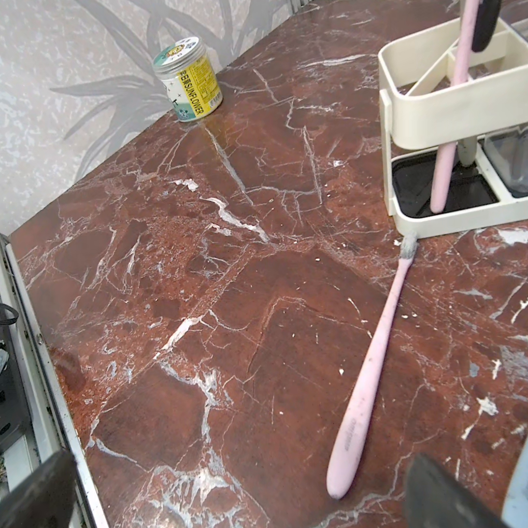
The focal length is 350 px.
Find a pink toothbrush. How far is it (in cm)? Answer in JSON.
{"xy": [346, 454], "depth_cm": 20.3}
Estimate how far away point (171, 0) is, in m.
0.610
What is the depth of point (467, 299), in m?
0.240
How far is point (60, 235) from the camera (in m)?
0.495
